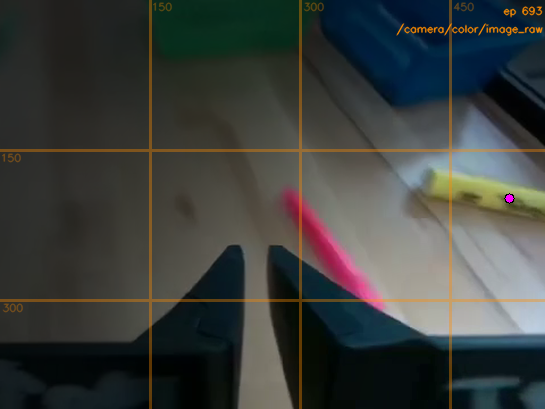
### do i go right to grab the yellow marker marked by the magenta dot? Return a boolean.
true

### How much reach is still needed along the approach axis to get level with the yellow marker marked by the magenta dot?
11.6 cm

